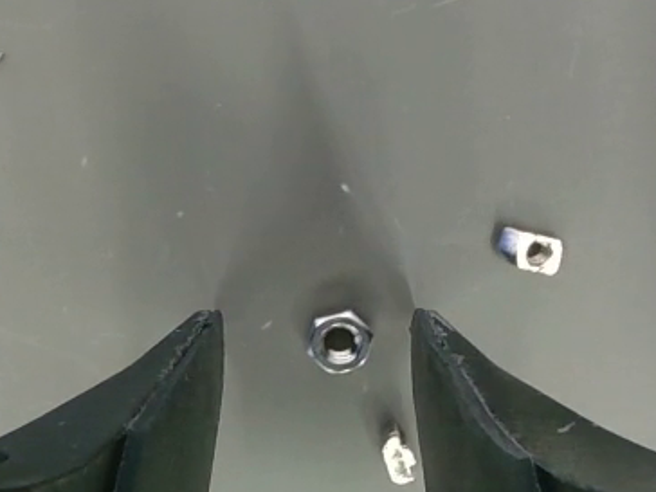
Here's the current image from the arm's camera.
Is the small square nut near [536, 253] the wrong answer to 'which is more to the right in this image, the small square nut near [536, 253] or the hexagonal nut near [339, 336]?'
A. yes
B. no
B.
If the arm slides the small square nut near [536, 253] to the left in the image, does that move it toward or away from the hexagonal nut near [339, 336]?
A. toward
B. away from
A.
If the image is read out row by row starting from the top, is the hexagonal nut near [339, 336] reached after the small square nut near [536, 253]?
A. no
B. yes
B.
